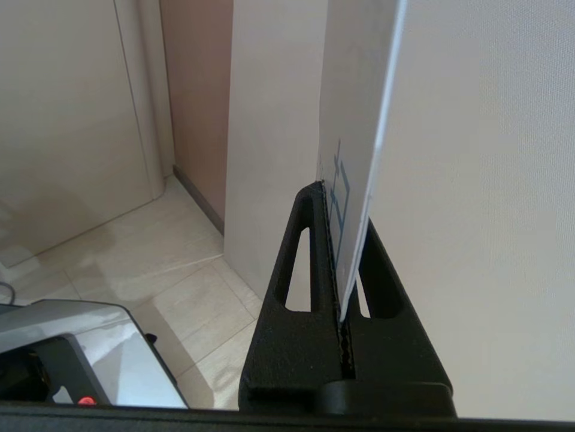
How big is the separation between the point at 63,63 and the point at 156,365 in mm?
568

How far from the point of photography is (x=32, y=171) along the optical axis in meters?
0.80

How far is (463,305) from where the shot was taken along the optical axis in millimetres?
424

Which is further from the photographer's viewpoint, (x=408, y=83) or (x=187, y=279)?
(x=187, y=279)

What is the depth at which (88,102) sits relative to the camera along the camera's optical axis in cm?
78.3

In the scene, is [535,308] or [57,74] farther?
[57,74]

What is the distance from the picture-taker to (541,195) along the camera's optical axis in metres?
0.29

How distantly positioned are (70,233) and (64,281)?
0.13 m

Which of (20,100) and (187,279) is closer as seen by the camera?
(20,100)

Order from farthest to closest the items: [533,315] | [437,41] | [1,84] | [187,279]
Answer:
[187,279] → [1,84] → [533,315] → [437,41]

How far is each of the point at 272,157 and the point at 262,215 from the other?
5.95 inches

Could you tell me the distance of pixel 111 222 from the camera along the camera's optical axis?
1056mm

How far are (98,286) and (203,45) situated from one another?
0.64 m

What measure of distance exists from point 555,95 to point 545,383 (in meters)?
0.31

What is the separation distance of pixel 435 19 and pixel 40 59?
2.226 ft

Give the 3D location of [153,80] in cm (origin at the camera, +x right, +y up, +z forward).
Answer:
(-32.0, 32.1, 90.3)

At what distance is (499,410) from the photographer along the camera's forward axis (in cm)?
48.1

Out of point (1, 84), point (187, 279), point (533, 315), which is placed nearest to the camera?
point (533, 315)

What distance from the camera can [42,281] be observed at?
0.96 metres

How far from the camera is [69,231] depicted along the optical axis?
0.99 meters

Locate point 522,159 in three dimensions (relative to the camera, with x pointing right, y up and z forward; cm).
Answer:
(18.1, 4.4, 29.1)

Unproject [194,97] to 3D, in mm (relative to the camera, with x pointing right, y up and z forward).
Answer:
(-213, 270, 868)

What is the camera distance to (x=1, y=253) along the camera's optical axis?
2.913 ft
